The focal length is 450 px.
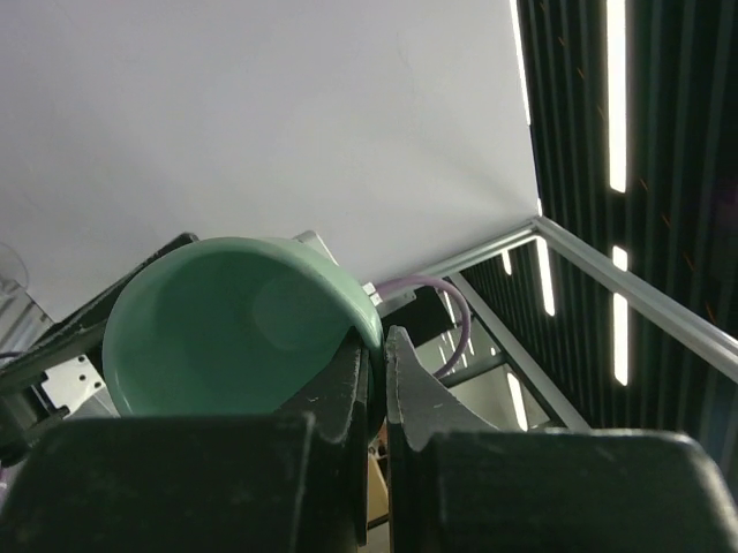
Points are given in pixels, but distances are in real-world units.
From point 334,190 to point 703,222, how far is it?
6.204ft

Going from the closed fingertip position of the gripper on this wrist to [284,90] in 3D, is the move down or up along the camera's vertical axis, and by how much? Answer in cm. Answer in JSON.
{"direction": "up", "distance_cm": 30.9}

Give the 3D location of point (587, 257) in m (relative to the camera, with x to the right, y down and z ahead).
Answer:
(0.371, -0.034, 0.782)

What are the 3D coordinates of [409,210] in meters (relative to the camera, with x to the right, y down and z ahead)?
(0.066, -0.126, 0.850)

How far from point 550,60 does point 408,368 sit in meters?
2.931

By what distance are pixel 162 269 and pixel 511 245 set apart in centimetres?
85.9

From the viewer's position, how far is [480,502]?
0.030m

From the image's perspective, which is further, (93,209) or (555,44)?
(555,44)

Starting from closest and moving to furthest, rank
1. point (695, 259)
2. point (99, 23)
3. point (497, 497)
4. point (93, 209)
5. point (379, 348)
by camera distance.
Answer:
point (497, 497), point (379, 348), point (99, 23), point (93, 209), point (695, 259)

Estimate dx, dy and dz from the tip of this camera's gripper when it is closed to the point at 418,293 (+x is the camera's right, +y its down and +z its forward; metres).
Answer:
(0.094, 0.016, 0.846)

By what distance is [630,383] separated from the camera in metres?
3.046

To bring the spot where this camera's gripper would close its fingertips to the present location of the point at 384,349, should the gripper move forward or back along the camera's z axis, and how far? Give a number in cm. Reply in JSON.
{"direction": "back", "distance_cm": 2.7}

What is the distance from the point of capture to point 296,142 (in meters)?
0.740

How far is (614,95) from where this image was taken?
2062 mm

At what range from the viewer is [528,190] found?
2.915 feet

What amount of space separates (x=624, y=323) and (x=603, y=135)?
1217 mm

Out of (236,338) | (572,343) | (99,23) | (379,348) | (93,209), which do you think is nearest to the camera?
(379,348)

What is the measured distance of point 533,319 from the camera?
4378mm

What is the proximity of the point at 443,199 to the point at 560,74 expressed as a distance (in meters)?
2.144

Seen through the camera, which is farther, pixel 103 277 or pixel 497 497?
pixel 103 277

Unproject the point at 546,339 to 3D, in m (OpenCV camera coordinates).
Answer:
(1.598, 0.581, 4.196)

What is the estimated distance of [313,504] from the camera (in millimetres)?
41

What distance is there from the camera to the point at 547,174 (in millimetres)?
3065

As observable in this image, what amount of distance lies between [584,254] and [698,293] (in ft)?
5.767

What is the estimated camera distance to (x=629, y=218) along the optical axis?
2.397 meters

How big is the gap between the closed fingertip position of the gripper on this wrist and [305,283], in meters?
0.043
